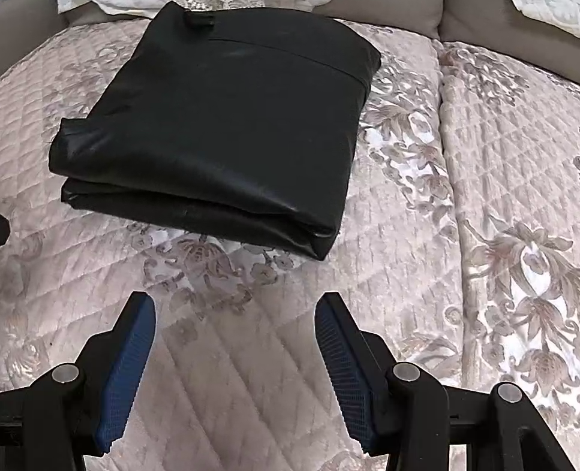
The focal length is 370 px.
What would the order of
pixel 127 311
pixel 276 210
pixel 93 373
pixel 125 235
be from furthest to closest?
pixel 125 235, pixel 276 210, pixel 127 311, pixel 93 373

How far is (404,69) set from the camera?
0.409 m

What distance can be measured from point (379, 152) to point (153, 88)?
0.633 feet

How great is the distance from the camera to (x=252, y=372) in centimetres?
19.1

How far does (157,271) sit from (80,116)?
0.234m

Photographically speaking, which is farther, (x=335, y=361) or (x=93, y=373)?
(x=335, y=361)

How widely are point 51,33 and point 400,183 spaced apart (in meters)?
0.709

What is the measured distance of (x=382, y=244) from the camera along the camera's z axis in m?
0.250

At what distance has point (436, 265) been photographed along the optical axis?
0.242 metres

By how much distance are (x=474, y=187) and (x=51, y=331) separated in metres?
0.344

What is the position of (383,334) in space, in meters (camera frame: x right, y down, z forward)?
(0.056, 0.059, 0.209)

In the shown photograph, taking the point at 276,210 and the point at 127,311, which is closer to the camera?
the point at 127,311

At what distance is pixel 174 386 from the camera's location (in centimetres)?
18.4

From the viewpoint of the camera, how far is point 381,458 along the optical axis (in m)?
0.166

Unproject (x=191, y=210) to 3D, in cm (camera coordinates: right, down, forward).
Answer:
(-6.2, -1.6, 22.7)

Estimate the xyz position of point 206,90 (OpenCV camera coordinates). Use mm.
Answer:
(-58, -104, 243)

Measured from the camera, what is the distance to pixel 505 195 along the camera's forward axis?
28.4 cm

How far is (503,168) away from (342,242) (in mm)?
191

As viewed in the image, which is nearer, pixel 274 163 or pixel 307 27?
pixel 274 163

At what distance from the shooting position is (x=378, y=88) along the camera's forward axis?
1.225 feet

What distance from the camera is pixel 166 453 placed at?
16.3 centimetres

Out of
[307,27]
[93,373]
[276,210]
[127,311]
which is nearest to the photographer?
[93,373]

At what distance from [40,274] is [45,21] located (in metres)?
0.617
